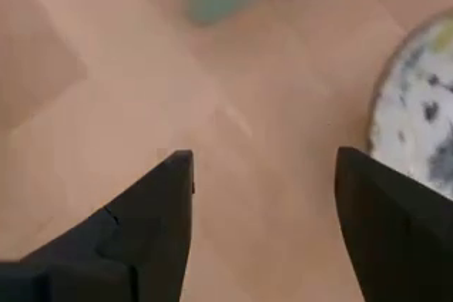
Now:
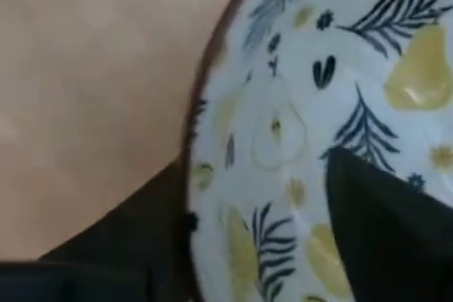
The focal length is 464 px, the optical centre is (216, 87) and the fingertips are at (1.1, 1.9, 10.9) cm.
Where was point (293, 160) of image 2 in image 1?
[411, 160]
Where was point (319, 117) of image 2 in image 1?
[427, 139]
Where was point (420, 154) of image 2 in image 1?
out of view
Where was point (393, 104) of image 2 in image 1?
out of view
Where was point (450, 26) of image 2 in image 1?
out of view
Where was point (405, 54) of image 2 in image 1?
out of view
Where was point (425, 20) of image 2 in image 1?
out of view
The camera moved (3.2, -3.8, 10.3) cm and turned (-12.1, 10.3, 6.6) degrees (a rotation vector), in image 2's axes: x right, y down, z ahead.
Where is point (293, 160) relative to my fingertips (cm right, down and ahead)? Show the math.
Same point in image 1: (411, 160)
Lens distortion: small
With the camera's turn undone = (411, 160) rotated by (12.1, -10.3, -6.6) degrees = (319, 43)
Disparity in y = 43 - 160 = -117 px
Pixels from centre = 43 - 87 = -44 px
Depth = (focal length × move down - pixels from centre × move ahead) / disparity = (464 × (-3.8) - (-44) × 10.3) / (-117) = (-1763.2 - (-453.2)) / (-117) = -1310 / (-117) = 11.2 cm
Right of the camera = (x - centre x) × depth / focal length = (293 - 216) × 11.2 / 464 = 1.9 cm
Down from the camera = (y - centre y) × depth / focal length = (160 - 87) × 11.2 / 464 = 1.8 cm
Offset = (right, down, depth) - fingertips = (1.9, 1.8, 11.2) - (1.1, 1.9, 10.9) = (0.8, -0.1, 0.3) cm
Is that point where the fingertips would close? yes
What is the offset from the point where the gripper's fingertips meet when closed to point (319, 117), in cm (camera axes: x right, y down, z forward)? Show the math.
Same point in image 1: (427, 139)
Lens distortion: small
With the camera's turn undone = (427, 139) rotated by (12.1, -10.3, -6.6) degrees = (332, 22)
Disparity in y = 22 - 117 = -95 px
Pixels from centre = 22 - 87 = -65 px
Depth = (focal length × move down - pixels from centre × move ahead) / disparity = (464 × (-3.8) - (-65) × 10.3) / (-95) = (-1763.2 - (-669.5)) / (-95) = -1093.7 / (-95) = 11.5 cm
Right of the camera = (x - centre x) × depth / focal length = (319 - 216) × 11.5 / 464 = 2.6 cm
Down from the camera = (y - centre y) × depth / focal length = (117 - 87) × 11.5 / 464 = 0.7 cm
Offset = (right, down, depth) - fingertips = (2.6, 0.7, 11.5) - (1.1, 1.9, 10.9) = (1.5, -1.2, 0.6) cm
Is that point where the fingertips would close? maybe
